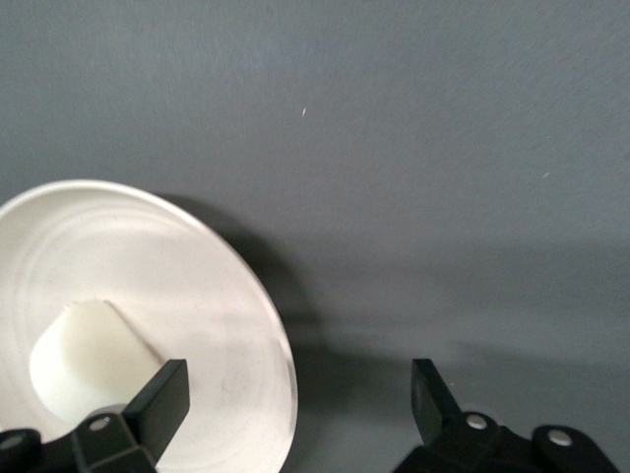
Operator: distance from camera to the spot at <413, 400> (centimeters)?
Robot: 14.5 centimeters
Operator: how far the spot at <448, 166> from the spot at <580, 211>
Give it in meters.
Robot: 0.061 meters
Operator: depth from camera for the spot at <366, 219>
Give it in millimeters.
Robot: 186 millimeters
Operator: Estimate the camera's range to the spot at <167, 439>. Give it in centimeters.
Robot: 13.3 centimeters
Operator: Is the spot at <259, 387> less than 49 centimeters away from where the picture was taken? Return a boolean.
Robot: true
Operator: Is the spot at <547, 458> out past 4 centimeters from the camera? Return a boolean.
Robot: true
